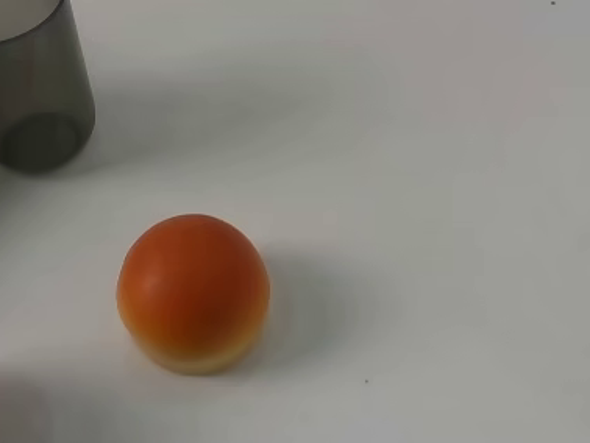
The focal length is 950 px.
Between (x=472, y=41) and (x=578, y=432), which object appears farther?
(x=472, y=41)

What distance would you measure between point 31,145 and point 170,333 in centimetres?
14.2

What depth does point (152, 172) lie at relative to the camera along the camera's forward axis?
494 mm

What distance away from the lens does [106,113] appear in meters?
0.521

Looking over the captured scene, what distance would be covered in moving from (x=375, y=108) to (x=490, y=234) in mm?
99

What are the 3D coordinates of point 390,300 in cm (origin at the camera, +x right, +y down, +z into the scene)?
(4.4, 3.6, 44.5)

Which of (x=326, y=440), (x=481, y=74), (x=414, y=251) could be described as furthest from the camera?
(x=481, y=74)

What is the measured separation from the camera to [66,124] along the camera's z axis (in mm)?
479

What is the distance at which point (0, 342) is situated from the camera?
433mm

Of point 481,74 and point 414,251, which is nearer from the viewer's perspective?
point 414,251

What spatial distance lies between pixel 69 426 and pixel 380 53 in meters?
0.272

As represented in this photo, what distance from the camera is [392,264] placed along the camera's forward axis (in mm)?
457

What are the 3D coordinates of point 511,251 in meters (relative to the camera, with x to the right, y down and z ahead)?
(0.102, 0.014, 0.461)

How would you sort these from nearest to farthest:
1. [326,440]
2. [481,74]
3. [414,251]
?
[326,440] → [414,251] → [481,74]

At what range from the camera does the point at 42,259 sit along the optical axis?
461 mm

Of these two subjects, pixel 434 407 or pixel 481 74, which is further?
pixel 481 74

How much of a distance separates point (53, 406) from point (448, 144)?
0.782 feet

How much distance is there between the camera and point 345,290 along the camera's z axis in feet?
1.472

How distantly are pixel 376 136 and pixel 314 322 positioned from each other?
0.390ft

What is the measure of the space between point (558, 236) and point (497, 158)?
5.4 cm

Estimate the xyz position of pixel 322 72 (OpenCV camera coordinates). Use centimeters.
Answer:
(1.6, -8.4, 53.7)

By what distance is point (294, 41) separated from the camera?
0.553m

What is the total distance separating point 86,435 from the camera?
40.6 cm
